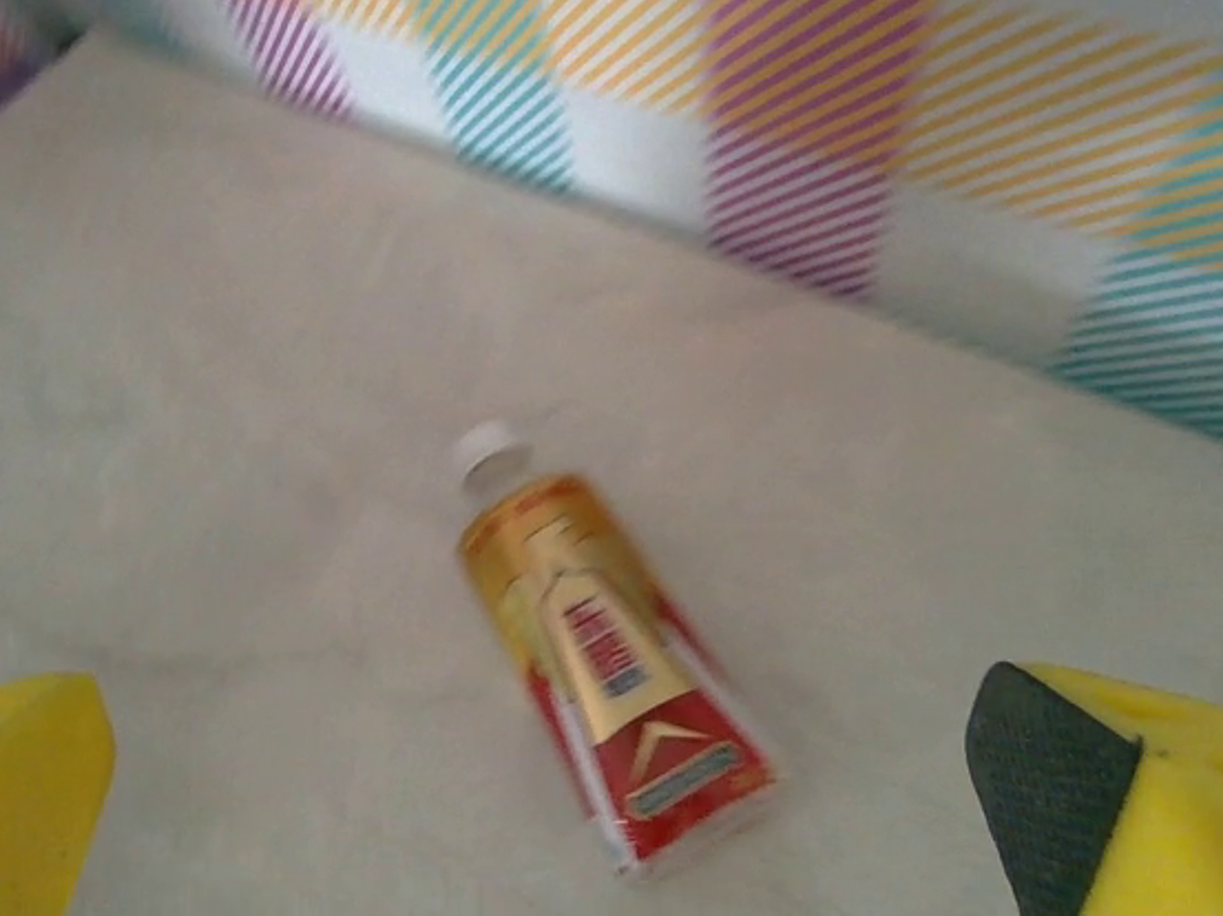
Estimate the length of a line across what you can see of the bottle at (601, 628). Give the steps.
True span ≈ 6.0 cm
Edge pixels: (519, 673), (665, 595)
Span in the image = √((665 − 519)² + (673 − 595)²) = 166 px
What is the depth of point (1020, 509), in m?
0.36
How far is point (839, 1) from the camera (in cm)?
31.6
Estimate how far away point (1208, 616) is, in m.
0.33
